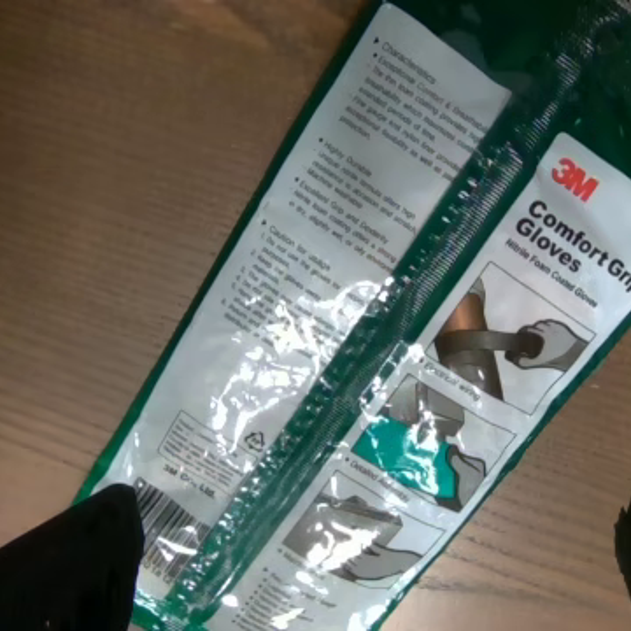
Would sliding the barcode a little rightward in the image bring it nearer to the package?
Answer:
Yes.
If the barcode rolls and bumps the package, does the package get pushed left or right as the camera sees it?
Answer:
Right.
